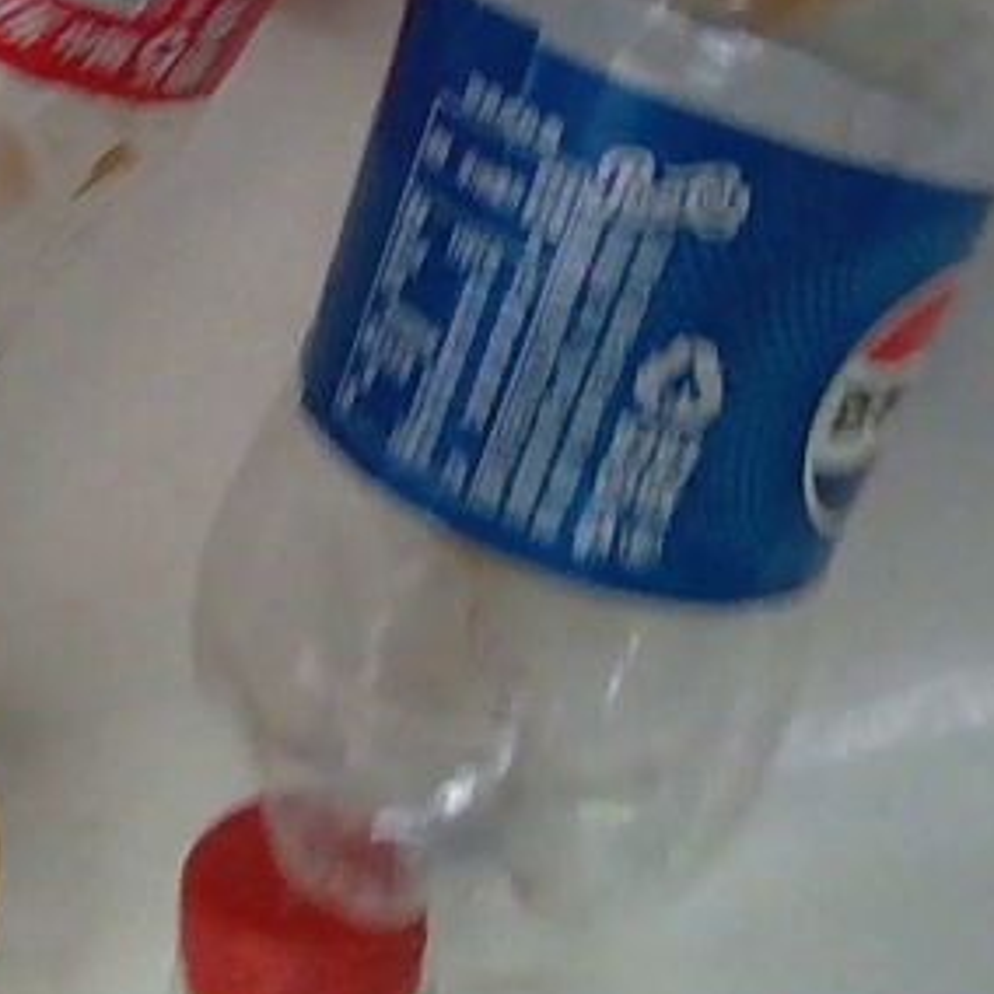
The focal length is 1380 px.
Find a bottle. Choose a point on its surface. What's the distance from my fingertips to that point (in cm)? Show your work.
Where the fingertips would meet: at (524, 810), depth ≈ 9.4 cm
Bottle: at (708, 75), depth ≈ 10.2 cm
Ahead = object depth − fingertip depth = 10.2 − 9.4 = 0.8 cm
Right of the fingertips ≈ 1.4 cm
Down from the fingertips ≈ -5.2 cm
Straight-line distance = √(ahead² + right² + down²) = √(0.8² + 1.4² + (-5.2)²) = 5.4 cm
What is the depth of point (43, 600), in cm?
20.1
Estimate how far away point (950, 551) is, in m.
0.166
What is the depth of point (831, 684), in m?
0.175
